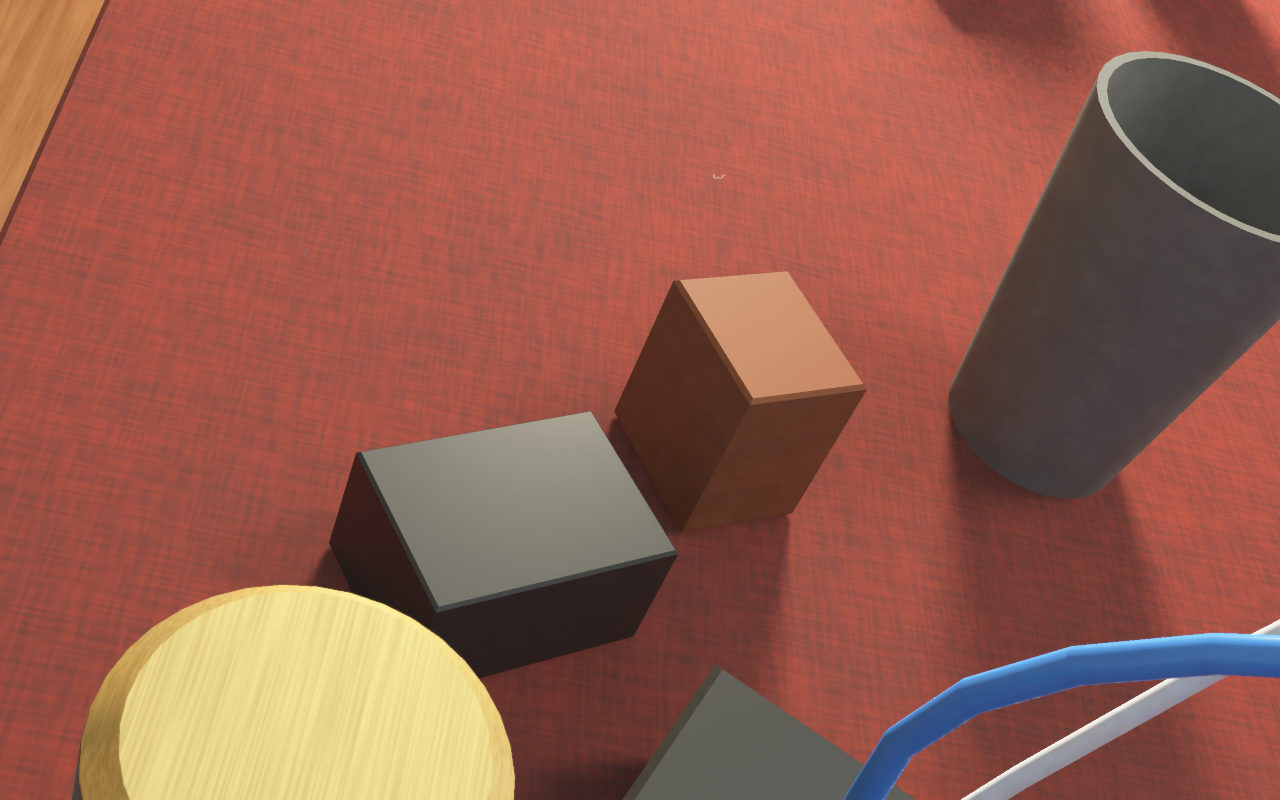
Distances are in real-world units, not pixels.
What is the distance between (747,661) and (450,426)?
0.326 feet

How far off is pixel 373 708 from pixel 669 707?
7.54 inches

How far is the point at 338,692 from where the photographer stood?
0.201 m

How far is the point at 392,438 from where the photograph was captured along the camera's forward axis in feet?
1.363

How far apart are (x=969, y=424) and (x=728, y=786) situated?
0.639 feet

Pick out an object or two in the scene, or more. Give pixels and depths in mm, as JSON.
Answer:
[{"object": "box", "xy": [505, 540], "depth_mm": 358}]

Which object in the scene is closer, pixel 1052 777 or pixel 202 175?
pixel 1052 777

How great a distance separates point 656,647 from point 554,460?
5.5 centimetres

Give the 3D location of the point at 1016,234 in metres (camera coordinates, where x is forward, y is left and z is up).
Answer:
(0.579, -0.136, 0.060)

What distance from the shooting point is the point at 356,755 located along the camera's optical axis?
0.196 metres

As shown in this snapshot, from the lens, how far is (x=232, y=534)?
1.242 ft

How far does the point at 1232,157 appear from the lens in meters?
0.466

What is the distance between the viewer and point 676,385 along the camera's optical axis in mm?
418

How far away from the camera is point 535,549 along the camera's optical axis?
359 millimetres

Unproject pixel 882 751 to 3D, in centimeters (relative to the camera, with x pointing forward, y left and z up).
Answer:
(28.8, -4.3, -6.3)

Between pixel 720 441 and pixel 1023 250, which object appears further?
pixel 1023 250

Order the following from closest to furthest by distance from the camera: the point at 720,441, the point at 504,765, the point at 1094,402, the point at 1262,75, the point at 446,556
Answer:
the point at 504,765
the point at 446,556
the point at 720,441
the point at 1094,402
the point at 1262,75

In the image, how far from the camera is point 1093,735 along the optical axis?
287mm
